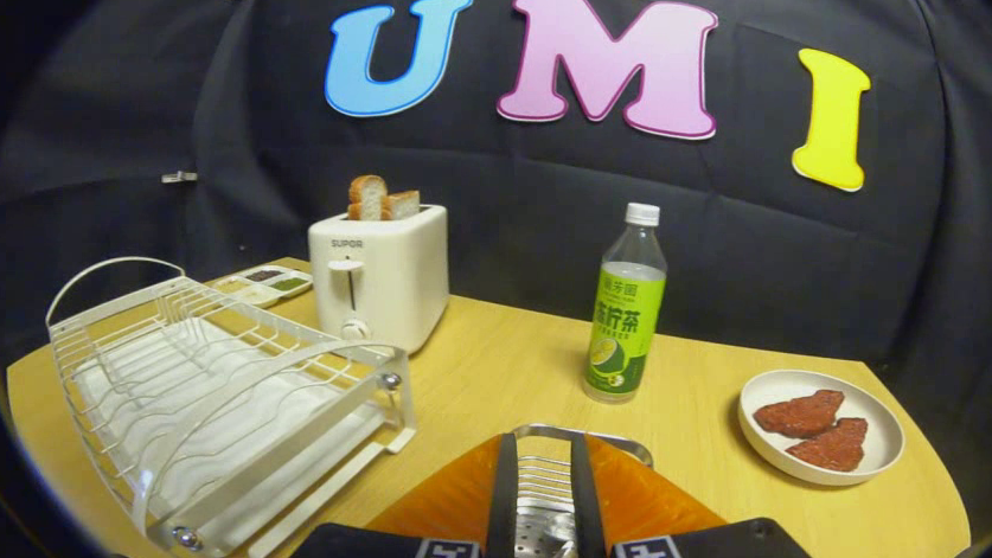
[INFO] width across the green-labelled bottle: 5.8cm
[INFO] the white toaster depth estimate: 34.5cm
